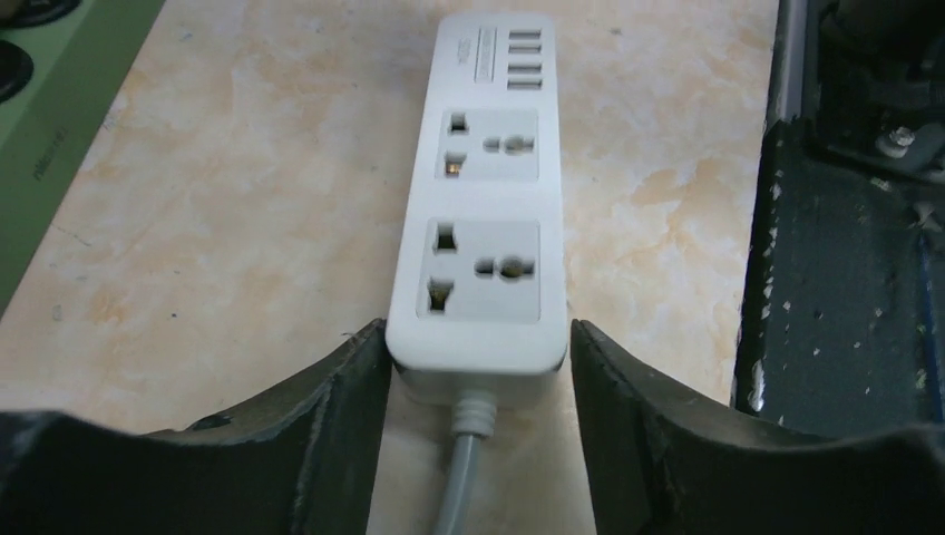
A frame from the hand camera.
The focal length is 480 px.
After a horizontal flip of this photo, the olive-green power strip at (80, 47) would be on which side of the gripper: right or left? Right.
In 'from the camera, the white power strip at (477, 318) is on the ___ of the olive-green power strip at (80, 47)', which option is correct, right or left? Right.
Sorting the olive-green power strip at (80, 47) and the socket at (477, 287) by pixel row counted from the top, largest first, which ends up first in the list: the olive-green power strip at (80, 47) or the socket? The socket.
